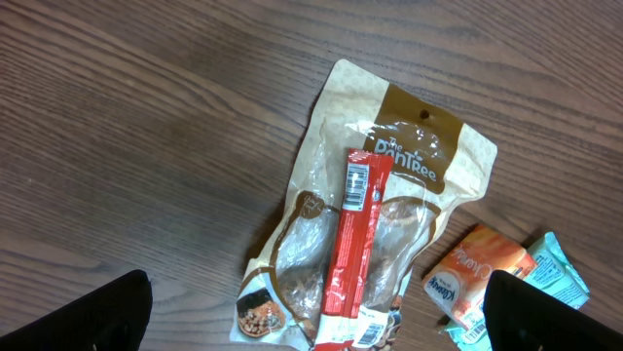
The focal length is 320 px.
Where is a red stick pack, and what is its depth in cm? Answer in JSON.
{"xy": [368, 170], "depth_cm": 22.1}
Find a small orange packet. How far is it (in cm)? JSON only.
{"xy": [488, 253], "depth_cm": 24.8}
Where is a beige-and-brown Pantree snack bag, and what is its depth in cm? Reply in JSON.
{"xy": [371, 118], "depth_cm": 23.0}
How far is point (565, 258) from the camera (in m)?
0.28
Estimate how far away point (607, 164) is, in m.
0.29
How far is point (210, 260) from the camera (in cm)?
25.5
